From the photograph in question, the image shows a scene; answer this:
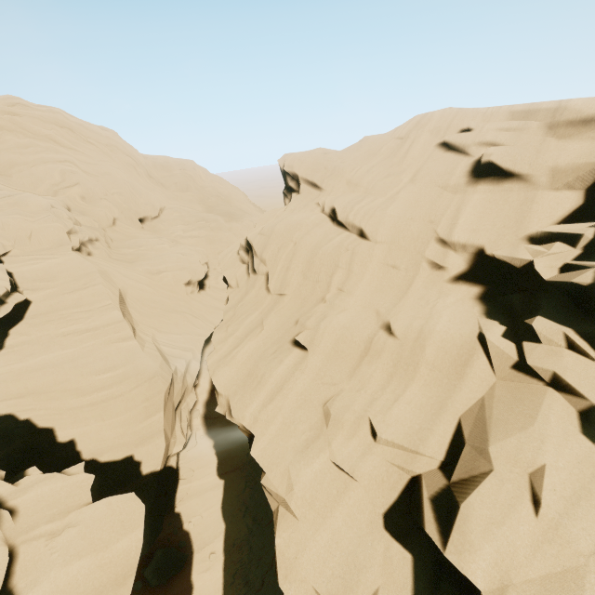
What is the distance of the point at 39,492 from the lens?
22.8ft

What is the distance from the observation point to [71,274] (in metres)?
18.0

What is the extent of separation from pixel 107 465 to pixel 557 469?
15.8 meters

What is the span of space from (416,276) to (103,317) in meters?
17.3

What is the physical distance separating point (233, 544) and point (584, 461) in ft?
58.9

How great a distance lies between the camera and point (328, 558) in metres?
3.90

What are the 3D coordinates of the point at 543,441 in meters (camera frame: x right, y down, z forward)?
(2.86, 1.67, 3.46)

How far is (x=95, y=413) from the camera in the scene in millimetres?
14148

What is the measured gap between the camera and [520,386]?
4316 millimetres

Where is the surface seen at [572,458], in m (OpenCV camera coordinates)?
(2.98, 1.75, 3.23)

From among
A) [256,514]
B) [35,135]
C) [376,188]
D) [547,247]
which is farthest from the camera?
[35,135]

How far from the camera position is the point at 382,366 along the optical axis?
18.3 ft

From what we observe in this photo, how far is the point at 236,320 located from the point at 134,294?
16705 millimetres

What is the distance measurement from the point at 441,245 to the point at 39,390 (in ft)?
57.3

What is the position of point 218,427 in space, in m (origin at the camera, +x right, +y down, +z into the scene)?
(-5.85, 9.67, 22.17)

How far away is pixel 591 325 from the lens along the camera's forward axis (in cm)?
414

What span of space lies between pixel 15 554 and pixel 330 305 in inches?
324

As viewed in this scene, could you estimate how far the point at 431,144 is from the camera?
28.7ft

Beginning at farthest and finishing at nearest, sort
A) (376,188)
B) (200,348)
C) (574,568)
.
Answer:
(200,348) → (376,188) → (574,568)

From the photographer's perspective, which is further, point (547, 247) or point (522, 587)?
point (547, 247)

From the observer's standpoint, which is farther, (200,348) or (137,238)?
(137,238)

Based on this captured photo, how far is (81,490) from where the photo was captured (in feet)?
23.8

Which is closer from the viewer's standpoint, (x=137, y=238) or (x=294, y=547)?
(x=294, y=547)
